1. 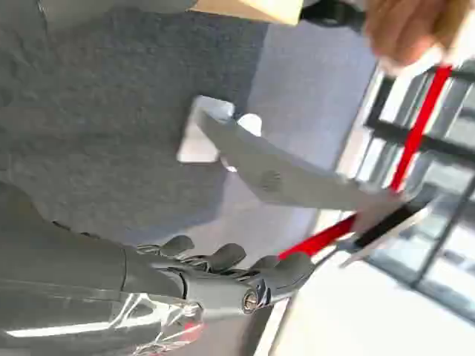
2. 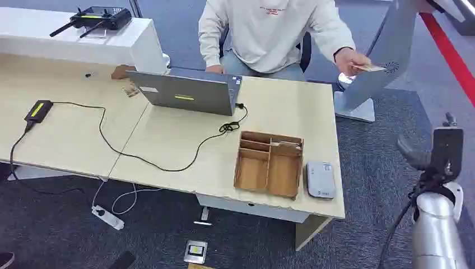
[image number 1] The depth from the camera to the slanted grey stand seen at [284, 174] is 1.25 m.
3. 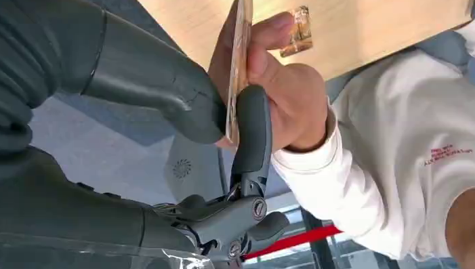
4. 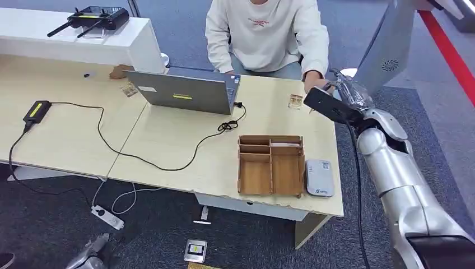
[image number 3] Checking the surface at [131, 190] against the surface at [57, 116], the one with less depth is the surface at [57, 116].
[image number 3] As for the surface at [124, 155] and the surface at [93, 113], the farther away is the surface at [124, 155].
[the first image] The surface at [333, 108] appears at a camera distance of 2.76 m.
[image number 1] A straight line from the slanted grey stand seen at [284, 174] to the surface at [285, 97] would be 1.02 m long.
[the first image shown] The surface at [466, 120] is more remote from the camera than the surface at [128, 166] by 1.23 m.
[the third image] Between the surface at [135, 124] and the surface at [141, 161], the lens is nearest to the surface at [135, 124].
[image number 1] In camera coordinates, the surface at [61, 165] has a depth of 1.17 m.
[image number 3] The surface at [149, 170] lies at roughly 2.44 m from the camera.
